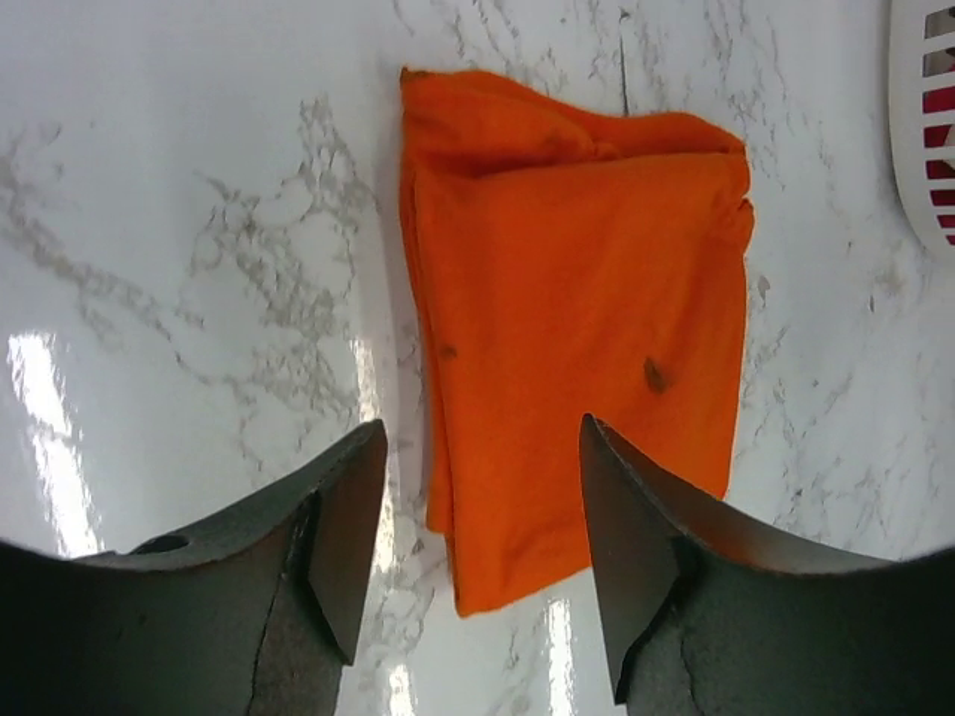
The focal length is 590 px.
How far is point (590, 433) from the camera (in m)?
0.135
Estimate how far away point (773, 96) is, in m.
0.340
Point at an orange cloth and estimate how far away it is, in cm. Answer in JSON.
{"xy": [575, 237], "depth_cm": 24.7}
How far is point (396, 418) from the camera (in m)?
0.259
